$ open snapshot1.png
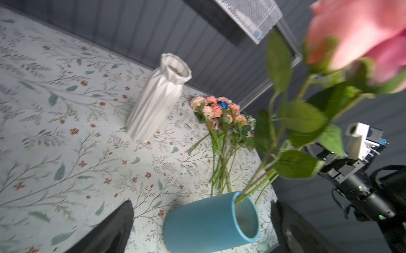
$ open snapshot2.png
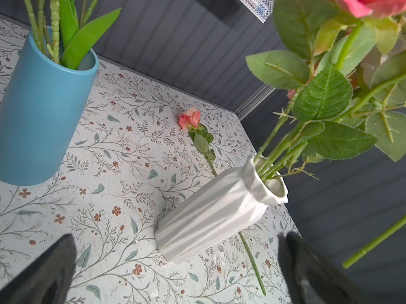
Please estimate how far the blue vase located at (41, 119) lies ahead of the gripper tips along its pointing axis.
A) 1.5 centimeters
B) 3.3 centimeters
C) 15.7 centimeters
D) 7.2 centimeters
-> C
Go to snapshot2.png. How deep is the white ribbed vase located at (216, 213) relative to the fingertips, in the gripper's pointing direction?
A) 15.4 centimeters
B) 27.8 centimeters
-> A
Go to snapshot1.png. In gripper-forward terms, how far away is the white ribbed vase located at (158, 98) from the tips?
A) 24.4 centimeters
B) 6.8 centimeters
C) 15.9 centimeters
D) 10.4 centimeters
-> A
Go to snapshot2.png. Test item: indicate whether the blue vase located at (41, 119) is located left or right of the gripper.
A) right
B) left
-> B
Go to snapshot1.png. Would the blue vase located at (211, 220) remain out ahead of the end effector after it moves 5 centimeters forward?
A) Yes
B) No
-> A
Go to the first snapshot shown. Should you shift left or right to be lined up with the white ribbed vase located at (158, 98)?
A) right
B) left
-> B
